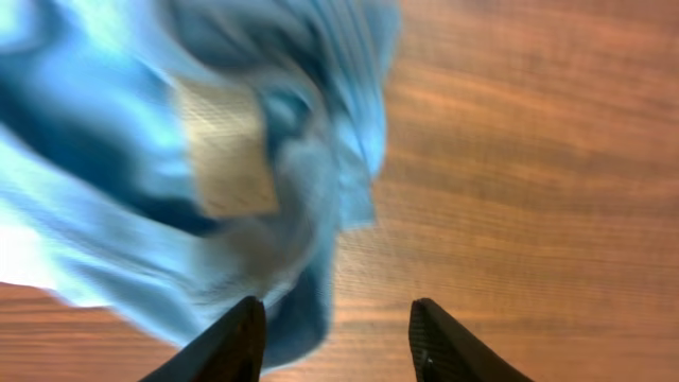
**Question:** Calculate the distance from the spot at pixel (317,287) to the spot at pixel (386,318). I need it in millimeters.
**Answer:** about 53 millimeters

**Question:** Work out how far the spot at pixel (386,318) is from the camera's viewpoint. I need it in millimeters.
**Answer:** about 213 millimeters

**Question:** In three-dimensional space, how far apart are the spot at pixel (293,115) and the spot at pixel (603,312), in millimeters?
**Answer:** about 223 millimeters

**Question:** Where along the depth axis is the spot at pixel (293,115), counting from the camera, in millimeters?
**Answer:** about 157 millimeters

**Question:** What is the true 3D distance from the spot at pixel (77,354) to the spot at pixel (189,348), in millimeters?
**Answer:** about 228 millimeters

